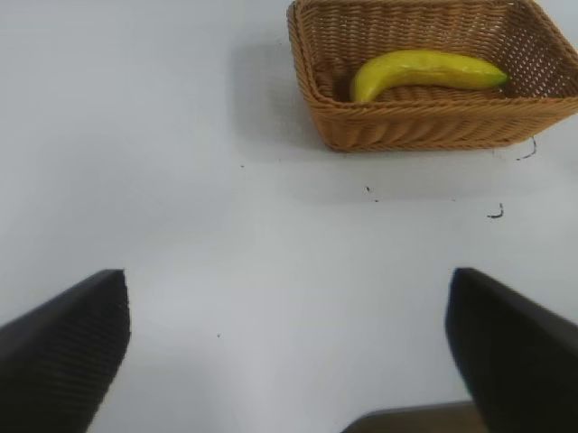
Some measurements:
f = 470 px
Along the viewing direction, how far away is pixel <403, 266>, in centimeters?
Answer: 33.6
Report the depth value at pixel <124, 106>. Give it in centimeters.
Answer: 41.1
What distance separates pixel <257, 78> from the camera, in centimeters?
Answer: 44.8
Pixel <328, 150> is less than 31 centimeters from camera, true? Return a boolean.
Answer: false
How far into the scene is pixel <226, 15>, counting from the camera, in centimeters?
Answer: 50.1
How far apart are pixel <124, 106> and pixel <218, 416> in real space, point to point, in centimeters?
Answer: 27.2
